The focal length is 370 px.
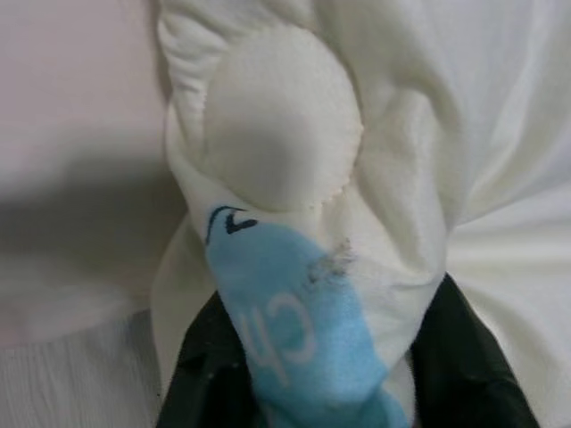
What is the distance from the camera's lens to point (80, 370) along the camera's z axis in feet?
1.44

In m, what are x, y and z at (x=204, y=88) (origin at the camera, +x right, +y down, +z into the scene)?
(-0.019, -0.028, 0.082)

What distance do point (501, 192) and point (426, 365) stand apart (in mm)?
55

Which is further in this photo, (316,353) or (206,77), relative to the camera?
(206,77)

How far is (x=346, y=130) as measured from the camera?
67mm

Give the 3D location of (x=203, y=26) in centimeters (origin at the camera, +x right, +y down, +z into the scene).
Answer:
(-1.9, -4.0, 7.9)

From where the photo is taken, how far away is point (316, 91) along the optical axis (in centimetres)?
6.7

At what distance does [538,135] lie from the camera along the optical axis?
88 mm

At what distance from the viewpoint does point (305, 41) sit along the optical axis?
2.69 inches

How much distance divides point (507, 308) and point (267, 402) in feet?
0.25

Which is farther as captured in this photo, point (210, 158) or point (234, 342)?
point (210, 158)

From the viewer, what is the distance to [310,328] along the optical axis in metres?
0.06

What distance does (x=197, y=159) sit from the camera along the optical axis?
0.09m

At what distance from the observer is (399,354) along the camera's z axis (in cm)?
6.2

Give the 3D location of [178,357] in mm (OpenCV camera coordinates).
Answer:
(-20, 26, 65)

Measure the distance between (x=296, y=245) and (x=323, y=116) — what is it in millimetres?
24

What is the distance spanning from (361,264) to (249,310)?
21 mm

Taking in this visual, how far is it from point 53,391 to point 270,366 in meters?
0.50

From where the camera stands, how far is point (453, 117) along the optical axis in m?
0.06

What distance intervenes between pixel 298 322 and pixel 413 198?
0.03m
